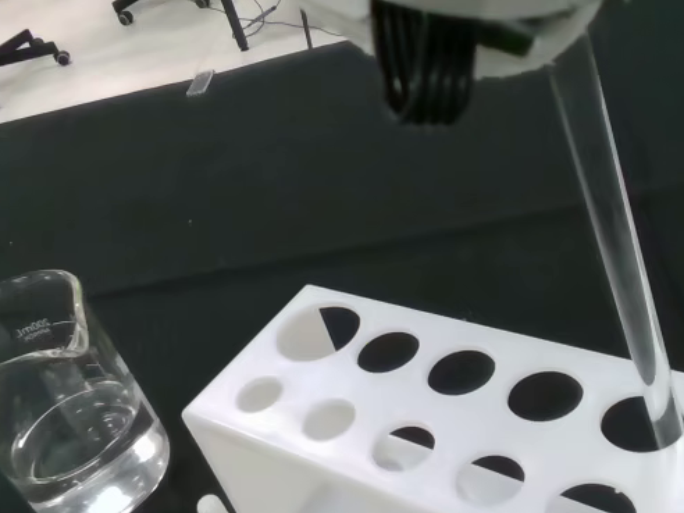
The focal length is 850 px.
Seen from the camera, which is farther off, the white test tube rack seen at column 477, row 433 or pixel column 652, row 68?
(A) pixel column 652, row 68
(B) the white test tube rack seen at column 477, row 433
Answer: A
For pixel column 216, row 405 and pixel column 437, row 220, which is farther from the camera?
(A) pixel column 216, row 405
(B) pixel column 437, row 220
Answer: B
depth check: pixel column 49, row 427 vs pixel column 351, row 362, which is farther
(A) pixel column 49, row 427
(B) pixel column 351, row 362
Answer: A
